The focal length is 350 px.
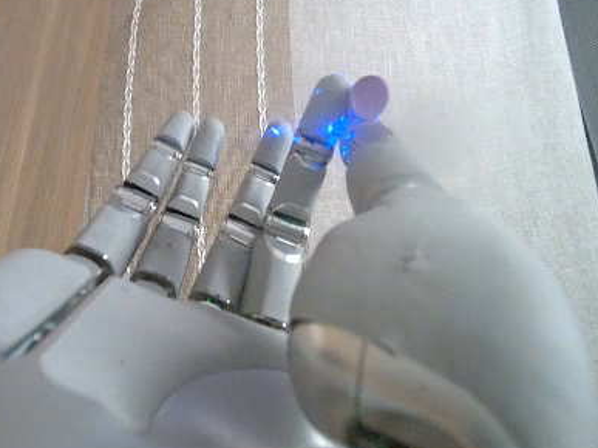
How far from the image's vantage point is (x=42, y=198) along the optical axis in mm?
343

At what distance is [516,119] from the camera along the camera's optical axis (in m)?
0.390

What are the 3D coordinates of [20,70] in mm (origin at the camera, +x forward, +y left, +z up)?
(315, 292, 150)

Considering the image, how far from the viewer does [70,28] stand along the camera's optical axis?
1.286 feet

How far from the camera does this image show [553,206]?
369 millimetres

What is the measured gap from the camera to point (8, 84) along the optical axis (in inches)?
11.52

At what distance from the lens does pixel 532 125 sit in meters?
0.390

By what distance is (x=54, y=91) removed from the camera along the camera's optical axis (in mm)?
364

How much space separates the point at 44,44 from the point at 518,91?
52.9 cm

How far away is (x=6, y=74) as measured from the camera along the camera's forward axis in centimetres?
29.0

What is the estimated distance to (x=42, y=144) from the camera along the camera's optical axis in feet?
1.128

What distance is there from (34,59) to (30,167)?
0.396 ft

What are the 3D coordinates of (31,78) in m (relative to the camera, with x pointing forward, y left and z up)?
(0.339, 0.300, 0.152)

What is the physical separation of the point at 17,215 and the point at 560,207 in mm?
522

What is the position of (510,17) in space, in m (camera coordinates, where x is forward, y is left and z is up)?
(0.421, -0.223, 0.208)
